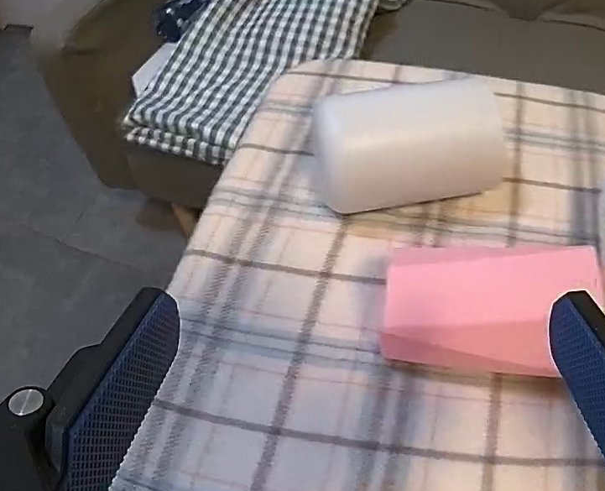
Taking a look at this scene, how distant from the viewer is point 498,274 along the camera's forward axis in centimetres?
21.2

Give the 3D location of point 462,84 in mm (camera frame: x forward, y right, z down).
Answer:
(273, 91, -90)

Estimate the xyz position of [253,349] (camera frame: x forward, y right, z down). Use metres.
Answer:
(0.262, -0.025, 0.054)

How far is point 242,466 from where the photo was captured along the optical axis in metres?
0.226

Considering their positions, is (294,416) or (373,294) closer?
(294,416)

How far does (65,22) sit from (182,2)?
22.1 centimetres

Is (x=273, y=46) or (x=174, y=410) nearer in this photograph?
(x=174, y=410)

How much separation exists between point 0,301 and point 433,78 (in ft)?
3.017

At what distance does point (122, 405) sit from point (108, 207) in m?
1.020

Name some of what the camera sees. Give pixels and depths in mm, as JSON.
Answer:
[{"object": "pink cup", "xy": [487, 307], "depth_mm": 208}]

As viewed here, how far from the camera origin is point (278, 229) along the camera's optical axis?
30.8 cm

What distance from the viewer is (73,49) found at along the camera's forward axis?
0.649 metres

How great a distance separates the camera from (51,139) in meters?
1.186

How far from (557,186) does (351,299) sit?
16.1 cm

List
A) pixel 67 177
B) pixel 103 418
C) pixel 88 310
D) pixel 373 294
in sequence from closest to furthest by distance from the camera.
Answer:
pixel 103 418 < pixel 373 294 < pixel 88 310 < pixel 67 177

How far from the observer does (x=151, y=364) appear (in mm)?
101

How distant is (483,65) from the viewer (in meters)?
0.723

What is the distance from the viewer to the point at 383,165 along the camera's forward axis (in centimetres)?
27.1
